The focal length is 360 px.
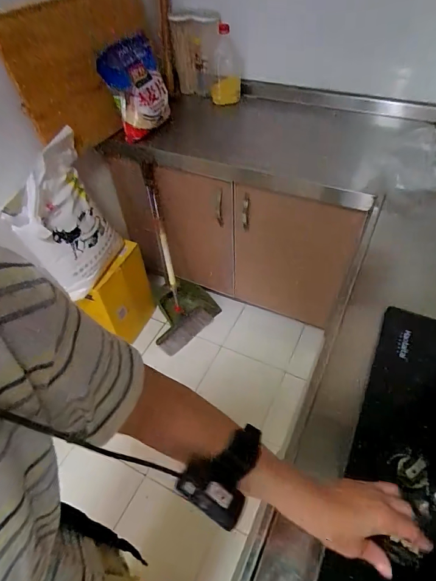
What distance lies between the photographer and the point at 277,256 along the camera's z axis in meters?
1.432

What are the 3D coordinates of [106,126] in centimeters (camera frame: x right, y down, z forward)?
(-41.2, -60.4, 133.4)

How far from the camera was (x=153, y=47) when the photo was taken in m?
1.466

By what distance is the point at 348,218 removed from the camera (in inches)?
45.83

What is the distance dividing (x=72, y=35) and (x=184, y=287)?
3.556 feet

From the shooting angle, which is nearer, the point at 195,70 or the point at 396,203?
the point at 396,203

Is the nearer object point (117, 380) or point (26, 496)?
point (26, 496)

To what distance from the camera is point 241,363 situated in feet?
5.175

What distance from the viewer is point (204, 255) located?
5.141 feet

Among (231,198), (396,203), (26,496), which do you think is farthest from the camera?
(231,198)

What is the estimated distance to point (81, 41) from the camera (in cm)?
124.5

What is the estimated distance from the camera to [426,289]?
46.73 inches

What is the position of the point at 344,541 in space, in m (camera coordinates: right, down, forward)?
(0.132, 0.262, 0.377)

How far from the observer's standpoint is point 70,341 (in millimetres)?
281

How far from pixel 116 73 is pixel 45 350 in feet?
4.393

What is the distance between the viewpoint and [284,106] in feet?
5.182

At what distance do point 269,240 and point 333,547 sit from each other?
1121mm

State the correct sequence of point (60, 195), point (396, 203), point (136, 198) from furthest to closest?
1. point (136, 198)
2. point (60, 195)
3. point (396, 203)

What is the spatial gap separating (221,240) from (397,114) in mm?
832

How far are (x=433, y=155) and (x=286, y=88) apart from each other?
0.770 m

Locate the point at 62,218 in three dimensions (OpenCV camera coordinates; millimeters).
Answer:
(-510, -237, 1185)

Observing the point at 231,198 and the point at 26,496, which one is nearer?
the point at 26,496

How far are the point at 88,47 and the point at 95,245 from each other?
0.686 meters
